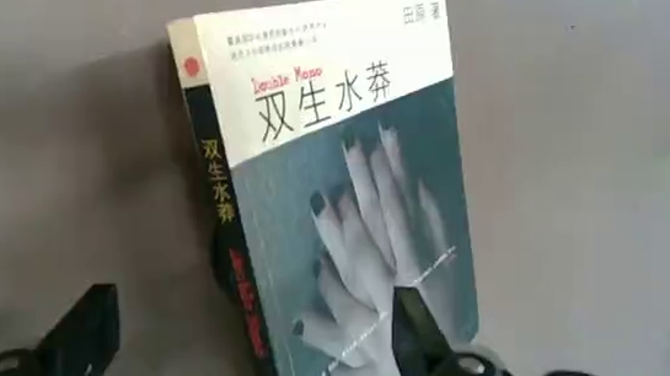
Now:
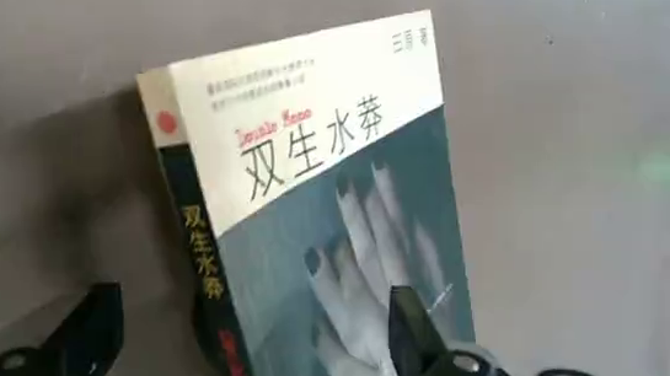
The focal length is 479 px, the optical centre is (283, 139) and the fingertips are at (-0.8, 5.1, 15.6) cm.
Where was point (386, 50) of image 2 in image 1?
[397, 21]
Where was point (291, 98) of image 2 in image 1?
[304, 56]
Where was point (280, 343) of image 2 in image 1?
[284, 269]
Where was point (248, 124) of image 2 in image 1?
[263, 75]
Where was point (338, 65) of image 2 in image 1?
[349, 31]
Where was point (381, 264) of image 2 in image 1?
[383, 216]
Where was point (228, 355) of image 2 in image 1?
[236, 274]
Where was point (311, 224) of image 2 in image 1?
[317, 170]
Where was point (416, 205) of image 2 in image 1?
[420, 168]
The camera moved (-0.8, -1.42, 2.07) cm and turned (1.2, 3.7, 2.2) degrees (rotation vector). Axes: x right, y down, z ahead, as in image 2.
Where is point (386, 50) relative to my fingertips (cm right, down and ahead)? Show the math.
In image 1: (397, 21)
Lens distortion: small
Without the rotation = (397, 21) rotated by (-1.2, -3.7, -2.2) degrees = (360, 29)
Parallax in x = 360 - 386 = -26 px
Pixels from centre = 360 - 283 = 77 px
Depth = (focal length * move right - pixels from centre * move ahead) / parallax = (479 * (-0.8) - 77 * 2.07) / (-26) = (-383.2 - 159.39) / (-26) = -542.59 / (-26) = 20.9 cm
Right of the camera = (x - centre x) * depth / focal length = (386 - 283) * 20.9 / 479 = 4.5 cm
Down from the camera = (y - centre y) * depth / focal length = (50 - 139) * 20.9 / 479 = -3.9 cm
Offset = (right, down, depth) - fingertips = (4.5, -3.9, 20.9) - (-0.8, 5.1, 15.6) = (5.3, -9.0, 5.3) cm
Between the fingers? no
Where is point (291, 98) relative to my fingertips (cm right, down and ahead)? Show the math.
In image 1: (304, 56)
Lens distortion: small
Without the rotation = (304, 56) rotated by (-1.2, -3.7, -2.2) degrees = (270, 66)
Parallax in y = 66 - 98 = -32 px
Pixels from centre = 66 - 139 = -73 px
Depth = (focal length * move down - pixels from centre * move ahead) / parallax = (479 * (-1.42) - (-73) * 2.07) / (-32) = (-680.18 - (-151.11)) / (-32) = -529.07 / (-32) = 16.5 cm
Right of the camera = (x - centre x) * depth / focal length = (291 - 283) * 16.5 / 479 = 0.3 cm
Down from the camera = (y - centre y) * depth / focal length = (98 - 139) * 16.5 / 479 = -1.4 cm
Offset = (right, down, depth) - fingertips = (0.3, -1.4, 16.5) - (-0.8, 5.1, 15.6) = (1.1, -6.5, 0.9) cm
Between the fingers? no
